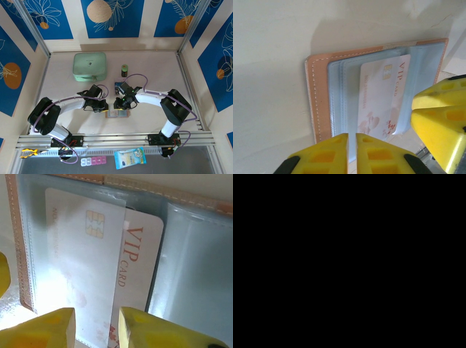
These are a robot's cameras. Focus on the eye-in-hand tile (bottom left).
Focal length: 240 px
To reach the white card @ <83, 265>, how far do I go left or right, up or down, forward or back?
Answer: 0.7 cm to the left, 0.9 cm up and 2.5 cm forward in the hand's frame.
